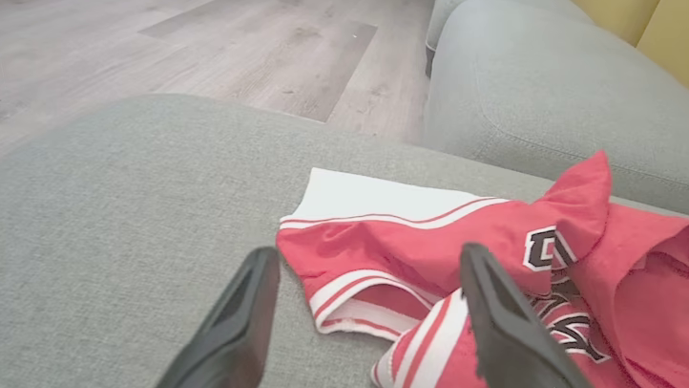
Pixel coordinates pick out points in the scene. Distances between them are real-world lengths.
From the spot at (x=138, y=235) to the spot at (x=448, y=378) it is 0.193 metres.
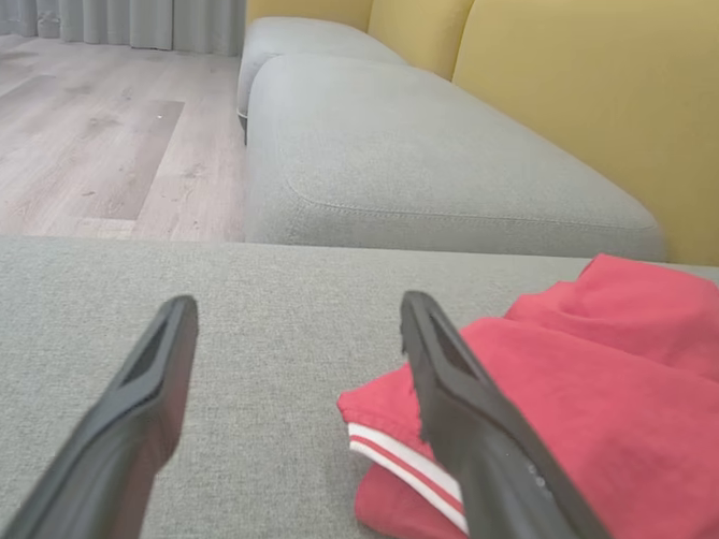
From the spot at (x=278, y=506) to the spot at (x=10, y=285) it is 0.251 metres.
